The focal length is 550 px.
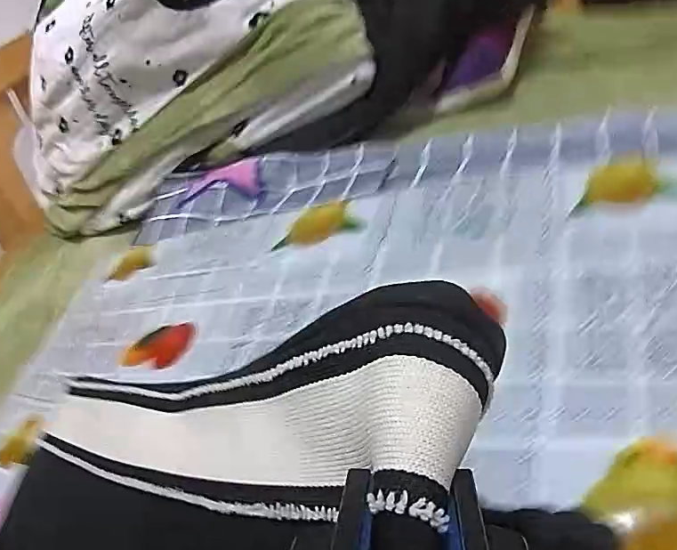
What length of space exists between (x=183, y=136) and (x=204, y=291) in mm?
276

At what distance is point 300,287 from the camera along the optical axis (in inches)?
16.08

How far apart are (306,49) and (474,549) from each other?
58.7 cm

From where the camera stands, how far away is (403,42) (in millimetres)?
585

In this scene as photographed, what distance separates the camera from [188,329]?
0.436m

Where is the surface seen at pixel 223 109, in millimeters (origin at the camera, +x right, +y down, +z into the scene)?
(-138, -197, 619)

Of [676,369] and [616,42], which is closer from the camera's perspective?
[676,369]

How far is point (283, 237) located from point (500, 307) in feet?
0.741

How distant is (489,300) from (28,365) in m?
0.488

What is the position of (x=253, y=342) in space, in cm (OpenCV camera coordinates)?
(-6.1, 4.7, 38.5)

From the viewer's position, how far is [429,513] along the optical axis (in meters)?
0.103

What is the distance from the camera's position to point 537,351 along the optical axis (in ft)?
0.889

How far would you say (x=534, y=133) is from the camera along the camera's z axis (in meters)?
0.474

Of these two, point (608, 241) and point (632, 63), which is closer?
point (608, 241)

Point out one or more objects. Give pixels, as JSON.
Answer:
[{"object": "waistband", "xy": [365, 416]}, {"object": "pants", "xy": [187, 540]}]

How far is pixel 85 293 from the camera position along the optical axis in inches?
23.26

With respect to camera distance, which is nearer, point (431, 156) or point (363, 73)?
point (431, 156)

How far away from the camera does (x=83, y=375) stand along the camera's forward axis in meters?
0.460
